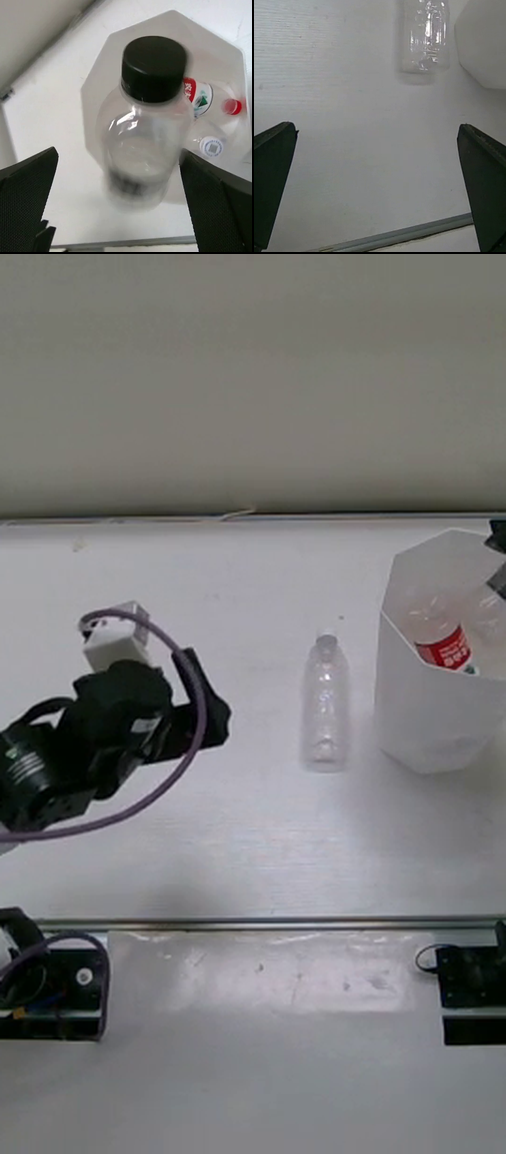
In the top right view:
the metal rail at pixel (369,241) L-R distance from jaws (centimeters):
1.7 left
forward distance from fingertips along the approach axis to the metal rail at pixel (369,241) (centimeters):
1.5
